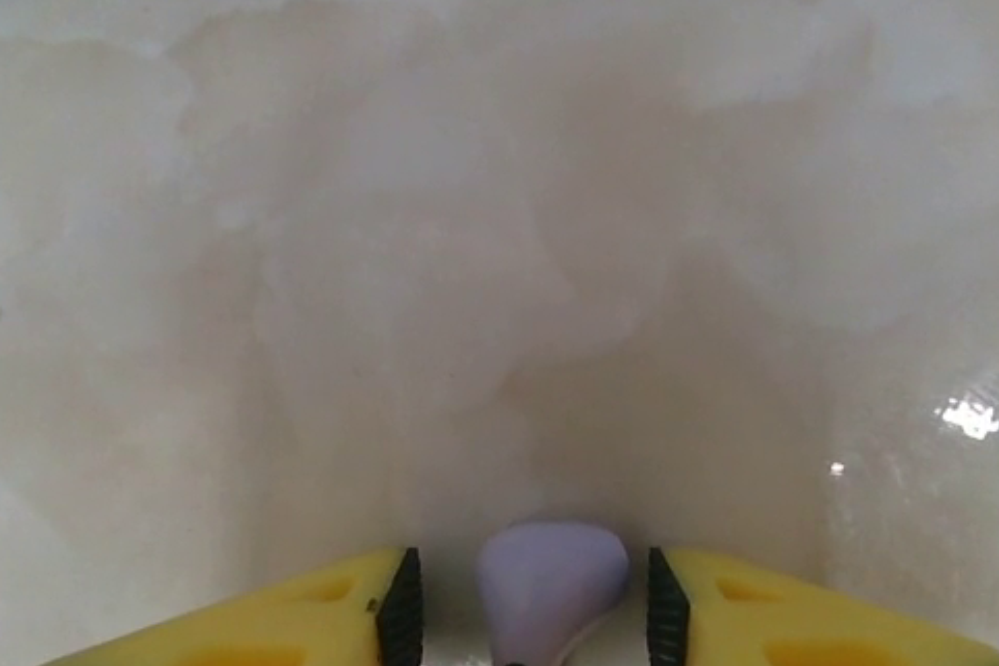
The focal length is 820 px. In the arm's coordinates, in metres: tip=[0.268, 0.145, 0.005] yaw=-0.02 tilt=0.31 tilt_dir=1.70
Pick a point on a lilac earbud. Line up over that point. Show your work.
Lilac earbud: pixel (548, 577)
Where the gripper would land: (538, 588)
Offset right in the picture: about 0.001 m
Offset up in the picture: about 0.006 m
Picture right, in the arm's axes = (cos(yaw), sin(yaw)) = (cos(-0.02), sin(-0.02)) = (1.000, -0.020)
Picture up, in the arm's axes = (-sin(yaw), cos(yaw)) = (0.020, 1.000)
Move = offset right * picture right + offset up * picture up = 0.001 * (1.000, -0.020) + 0.006 * (0.020, 1.000) = (0.001, 0.006) m
New position = tip + move = (0.268, 0.145) + (0.001, 0.006) = (0.269, 0.151) m
Distance to move = sqrt(0.001^2 + 0.006^2) = 0.006 m
Lined up to begin with (within 0.02 m)? 0.006 < 0.02, so yes
